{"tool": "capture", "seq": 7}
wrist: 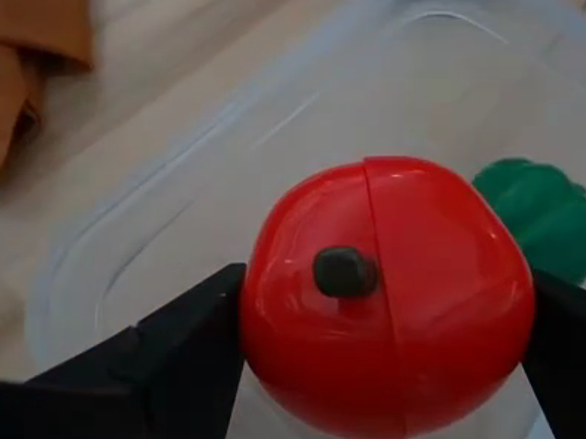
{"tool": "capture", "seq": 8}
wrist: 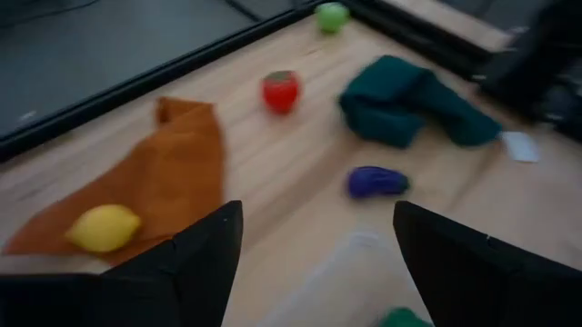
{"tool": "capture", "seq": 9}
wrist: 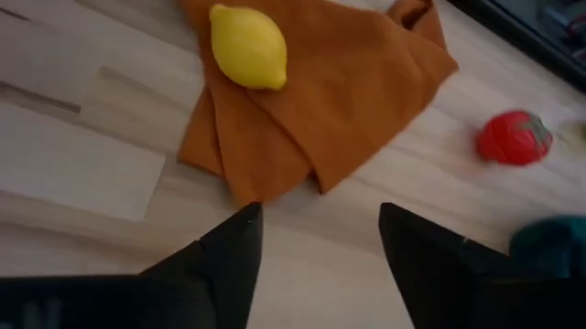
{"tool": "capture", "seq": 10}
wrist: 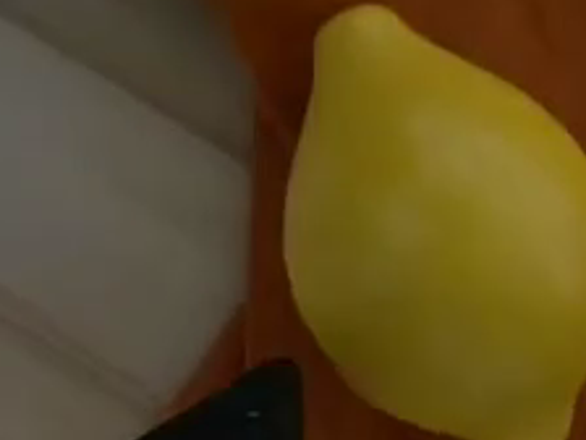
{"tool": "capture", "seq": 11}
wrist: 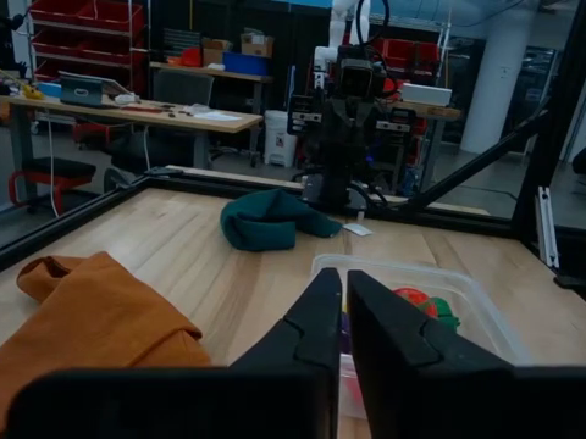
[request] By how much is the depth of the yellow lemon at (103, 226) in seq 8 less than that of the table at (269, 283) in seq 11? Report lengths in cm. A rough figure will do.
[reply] 23cm
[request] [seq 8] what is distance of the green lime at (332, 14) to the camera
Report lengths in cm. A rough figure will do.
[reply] 50cm
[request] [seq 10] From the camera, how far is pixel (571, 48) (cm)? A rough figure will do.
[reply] 12cm
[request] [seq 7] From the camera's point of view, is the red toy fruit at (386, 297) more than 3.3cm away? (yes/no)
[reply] yes
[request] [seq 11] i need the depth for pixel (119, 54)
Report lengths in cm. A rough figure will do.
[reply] 450cm
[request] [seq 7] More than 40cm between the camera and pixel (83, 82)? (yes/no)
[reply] no
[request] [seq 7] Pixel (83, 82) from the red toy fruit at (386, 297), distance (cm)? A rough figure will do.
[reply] 19cm
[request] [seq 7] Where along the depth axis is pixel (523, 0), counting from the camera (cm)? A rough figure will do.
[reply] 24cm
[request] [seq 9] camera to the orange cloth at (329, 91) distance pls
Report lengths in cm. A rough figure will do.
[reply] 20cm
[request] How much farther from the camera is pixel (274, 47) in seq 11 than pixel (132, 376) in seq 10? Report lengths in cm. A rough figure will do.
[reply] 459cm
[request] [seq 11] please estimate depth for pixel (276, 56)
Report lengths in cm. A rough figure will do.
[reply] 475cm
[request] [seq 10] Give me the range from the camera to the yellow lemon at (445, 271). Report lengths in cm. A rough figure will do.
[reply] 10cm
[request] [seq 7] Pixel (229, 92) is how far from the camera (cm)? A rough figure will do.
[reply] 21cm
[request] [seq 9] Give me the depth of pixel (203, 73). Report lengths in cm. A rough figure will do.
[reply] 20cm
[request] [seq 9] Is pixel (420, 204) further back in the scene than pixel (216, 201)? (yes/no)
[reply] yes
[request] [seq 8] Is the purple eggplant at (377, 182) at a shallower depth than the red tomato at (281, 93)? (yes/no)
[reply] yes
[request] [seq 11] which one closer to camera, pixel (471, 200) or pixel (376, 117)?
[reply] pixel (376, 117)
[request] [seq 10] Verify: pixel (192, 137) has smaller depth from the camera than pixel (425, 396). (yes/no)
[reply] no
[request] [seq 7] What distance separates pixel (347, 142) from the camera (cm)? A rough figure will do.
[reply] 20cm
